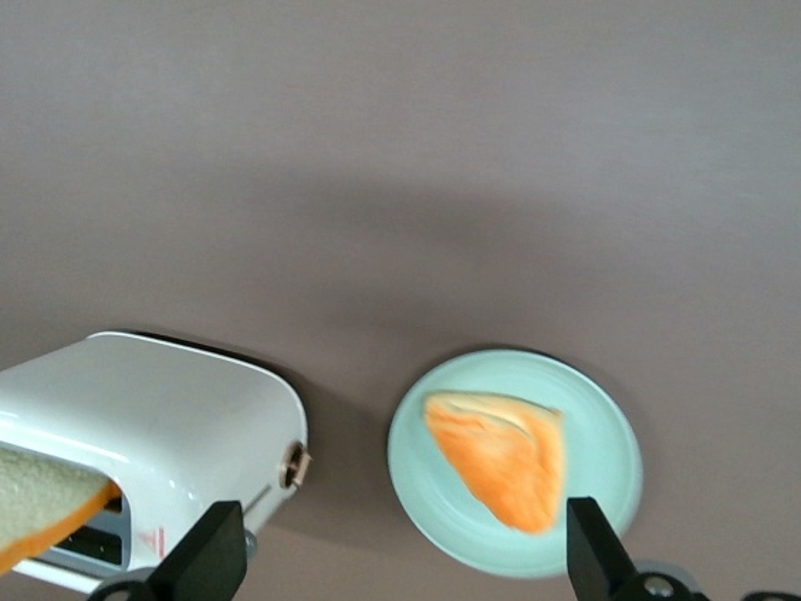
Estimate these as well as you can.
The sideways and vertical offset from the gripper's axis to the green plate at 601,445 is 5.2 inches to the right and 3.6 inches down.
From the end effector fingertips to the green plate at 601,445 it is 12.4 inches.
